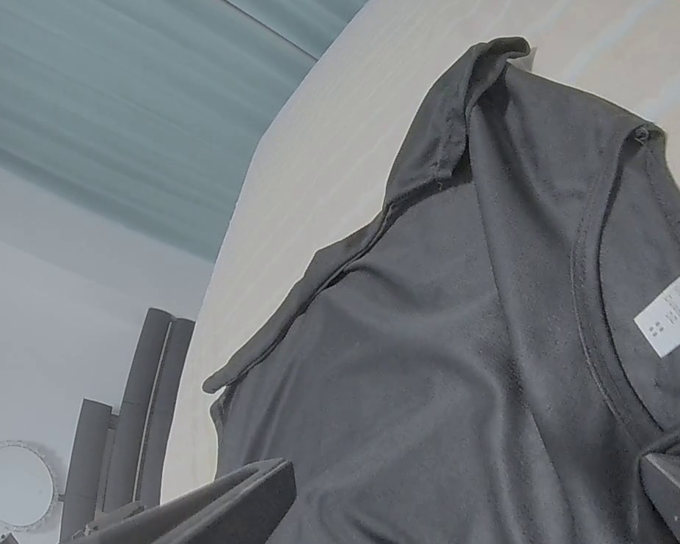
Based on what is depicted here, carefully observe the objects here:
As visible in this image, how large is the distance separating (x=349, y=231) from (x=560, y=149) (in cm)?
23.0

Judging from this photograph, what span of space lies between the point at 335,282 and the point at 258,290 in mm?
264

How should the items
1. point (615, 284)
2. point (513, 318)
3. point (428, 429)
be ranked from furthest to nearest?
point (428, 429) > point (513, 318) > point (615, 284)

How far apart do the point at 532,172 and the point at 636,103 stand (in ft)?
0.23

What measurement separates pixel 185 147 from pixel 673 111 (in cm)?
217.8

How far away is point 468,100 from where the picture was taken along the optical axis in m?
0.23

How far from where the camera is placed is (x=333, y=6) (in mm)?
1356

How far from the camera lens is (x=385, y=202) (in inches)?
11.45

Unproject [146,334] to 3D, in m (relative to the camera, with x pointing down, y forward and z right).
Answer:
(0.367, 2.301, -1.194)

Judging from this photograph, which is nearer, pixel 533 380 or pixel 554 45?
pixel 533 380

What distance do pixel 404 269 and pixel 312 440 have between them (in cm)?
15.1

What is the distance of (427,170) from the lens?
25.4 cm

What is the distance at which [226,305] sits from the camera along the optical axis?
0.76 m

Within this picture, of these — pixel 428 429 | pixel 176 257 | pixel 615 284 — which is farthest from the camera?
pixel 176 257

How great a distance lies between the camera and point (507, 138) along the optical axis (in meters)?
0.21

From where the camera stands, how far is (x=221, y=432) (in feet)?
1.63

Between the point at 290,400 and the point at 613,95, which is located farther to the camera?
the point at 290,400

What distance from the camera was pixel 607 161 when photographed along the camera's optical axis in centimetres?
14.6

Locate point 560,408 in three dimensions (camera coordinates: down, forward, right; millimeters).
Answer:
(54, 125, 83)

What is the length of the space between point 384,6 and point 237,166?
1445 millimetres

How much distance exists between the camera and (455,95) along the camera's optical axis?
0.23 m

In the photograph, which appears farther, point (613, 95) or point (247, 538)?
point (613, 95)

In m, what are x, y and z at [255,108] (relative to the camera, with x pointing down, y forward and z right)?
(-0.759, 1.773, -0.425)
